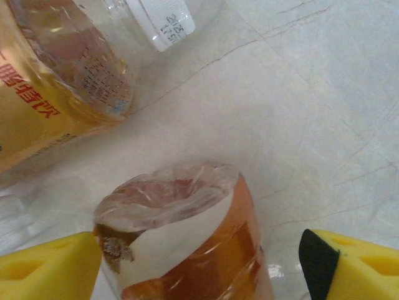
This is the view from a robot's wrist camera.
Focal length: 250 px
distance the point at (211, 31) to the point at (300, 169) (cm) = 8.0
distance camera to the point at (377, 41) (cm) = 10.7
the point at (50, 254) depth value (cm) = 7.1
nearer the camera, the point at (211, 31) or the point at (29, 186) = point at (211, 31)
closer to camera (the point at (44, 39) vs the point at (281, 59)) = point at (44, 39)
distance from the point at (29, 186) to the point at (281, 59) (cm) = 16.0
